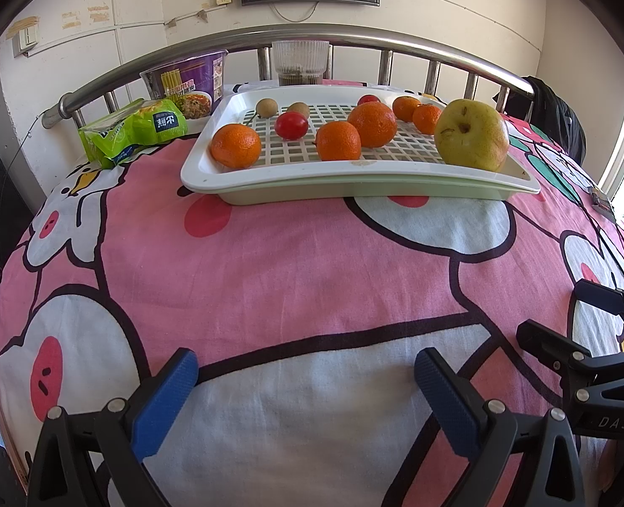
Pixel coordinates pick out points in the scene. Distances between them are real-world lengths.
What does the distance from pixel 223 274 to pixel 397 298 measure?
3.81 inches

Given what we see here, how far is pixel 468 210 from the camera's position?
0.610 ft

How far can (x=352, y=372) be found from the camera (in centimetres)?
10.4

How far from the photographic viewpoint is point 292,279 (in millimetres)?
138

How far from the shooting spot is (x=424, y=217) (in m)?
0.176

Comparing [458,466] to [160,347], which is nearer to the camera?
[458,466]

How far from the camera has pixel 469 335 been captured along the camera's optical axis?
116mm

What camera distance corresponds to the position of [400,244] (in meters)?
0.157

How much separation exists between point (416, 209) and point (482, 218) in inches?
2.52

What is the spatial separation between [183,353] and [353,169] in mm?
131

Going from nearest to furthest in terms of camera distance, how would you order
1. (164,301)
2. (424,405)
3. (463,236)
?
1. (424,405)
2. (164,301)
3. (463,236)

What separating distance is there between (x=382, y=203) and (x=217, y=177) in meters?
0.116

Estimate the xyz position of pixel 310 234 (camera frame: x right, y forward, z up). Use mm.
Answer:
(-1, 161, 12)

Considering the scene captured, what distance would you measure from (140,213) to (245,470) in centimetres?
19.5

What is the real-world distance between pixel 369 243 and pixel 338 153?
6.7 centimetres

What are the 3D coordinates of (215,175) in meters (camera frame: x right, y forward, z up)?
(-0.058, 0.145, 0.048)

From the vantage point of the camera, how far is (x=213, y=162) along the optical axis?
0.583ft

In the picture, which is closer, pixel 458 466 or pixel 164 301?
pixel 458 466

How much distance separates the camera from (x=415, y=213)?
0.179m

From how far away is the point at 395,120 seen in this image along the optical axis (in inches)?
7.94

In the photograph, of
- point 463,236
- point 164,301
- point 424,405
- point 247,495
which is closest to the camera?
point 247,495

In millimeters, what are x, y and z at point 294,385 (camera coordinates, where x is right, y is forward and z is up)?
(-7, 100, -56)

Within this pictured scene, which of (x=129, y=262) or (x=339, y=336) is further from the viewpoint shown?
(x=129, y=262)
